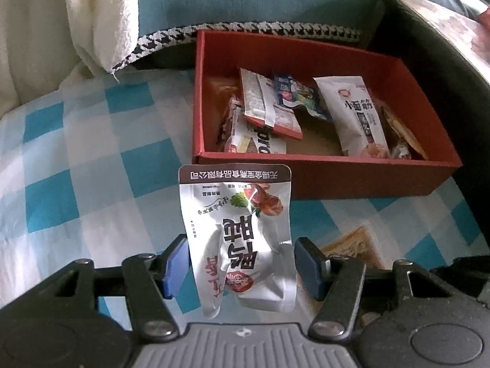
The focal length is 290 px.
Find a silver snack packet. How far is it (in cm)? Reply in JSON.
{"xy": [241, 239], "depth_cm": 15.5}
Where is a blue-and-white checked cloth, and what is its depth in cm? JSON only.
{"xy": [65, 185], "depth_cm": 24.6}
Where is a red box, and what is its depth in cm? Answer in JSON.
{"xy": [319, 173], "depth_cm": 24.3}
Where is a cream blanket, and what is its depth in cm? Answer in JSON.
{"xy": [26, 1], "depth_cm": 20.1}
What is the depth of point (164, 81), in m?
0.345
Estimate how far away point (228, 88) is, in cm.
31.7
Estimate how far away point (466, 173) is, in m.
0.313
